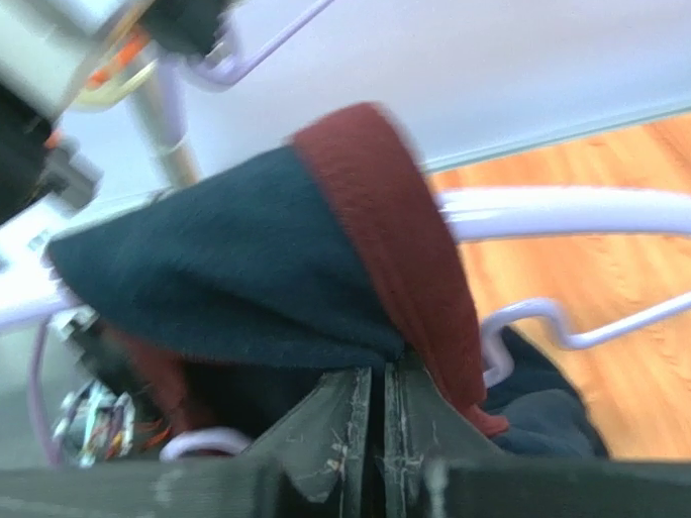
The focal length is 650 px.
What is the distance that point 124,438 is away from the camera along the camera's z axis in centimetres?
59.8

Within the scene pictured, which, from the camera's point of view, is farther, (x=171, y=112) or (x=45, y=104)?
(x=171, y=112)

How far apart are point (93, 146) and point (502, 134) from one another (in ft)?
1.629

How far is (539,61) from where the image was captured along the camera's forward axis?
76.3 cm

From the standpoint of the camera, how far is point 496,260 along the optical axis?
26.14 inches

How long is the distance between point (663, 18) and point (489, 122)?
231 millimetres

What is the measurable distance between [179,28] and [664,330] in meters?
0.545

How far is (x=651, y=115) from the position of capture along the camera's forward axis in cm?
78.1

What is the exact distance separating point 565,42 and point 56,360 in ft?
2.181

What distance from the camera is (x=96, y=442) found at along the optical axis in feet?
1.980

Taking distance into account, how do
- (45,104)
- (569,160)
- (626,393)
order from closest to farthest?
(45,104) → (626,393) → (569,160)

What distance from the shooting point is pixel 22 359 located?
703mm

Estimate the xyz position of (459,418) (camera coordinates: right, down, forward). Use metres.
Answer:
(0.017, 0.024, 0.095)

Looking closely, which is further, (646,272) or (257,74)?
(257,74)

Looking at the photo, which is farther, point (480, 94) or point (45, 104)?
point (480, 94)

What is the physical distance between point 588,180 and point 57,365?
602 millimetres

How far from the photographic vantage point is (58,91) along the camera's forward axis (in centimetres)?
15.9

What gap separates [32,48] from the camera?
152 mm

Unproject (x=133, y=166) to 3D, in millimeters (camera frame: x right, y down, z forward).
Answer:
(-257, -113, 815)

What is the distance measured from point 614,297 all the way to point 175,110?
424 millimetres

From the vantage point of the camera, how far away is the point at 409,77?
755 millimetres

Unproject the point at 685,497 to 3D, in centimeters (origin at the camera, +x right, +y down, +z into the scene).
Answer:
(1.7, 1.2, 3.2)

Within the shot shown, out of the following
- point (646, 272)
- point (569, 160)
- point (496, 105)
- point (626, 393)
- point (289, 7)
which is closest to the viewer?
point (626, 393)
